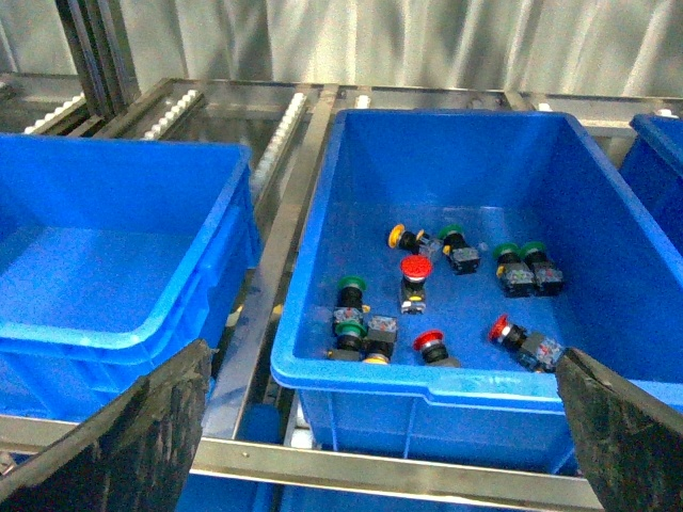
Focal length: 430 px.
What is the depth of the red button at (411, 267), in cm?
58.3
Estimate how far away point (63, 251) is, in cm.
64.3
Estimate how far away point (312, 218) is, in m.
0.469
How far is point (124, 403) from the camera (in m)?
0.075
